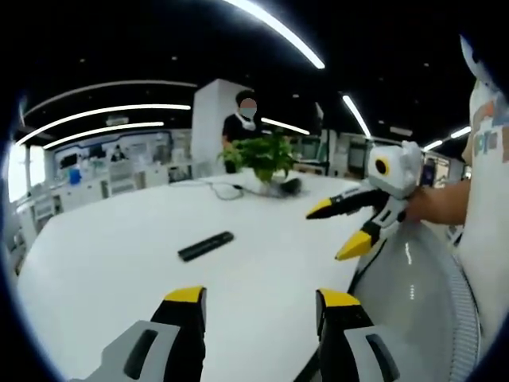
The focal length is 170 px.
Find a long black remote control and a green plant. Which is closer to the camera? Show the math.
Long black remote control: at (209, 244), depth ≈ 37.0 cm
Green plant: at (267, 154), depth ≈ 71.5 cm
Compare the depths: 37.0 < 71.5
Closer to the camera: long black remote control
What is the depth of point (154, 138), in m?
3.007
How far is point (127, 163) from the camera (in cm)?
190.9
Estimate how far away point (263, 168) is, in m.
0.776
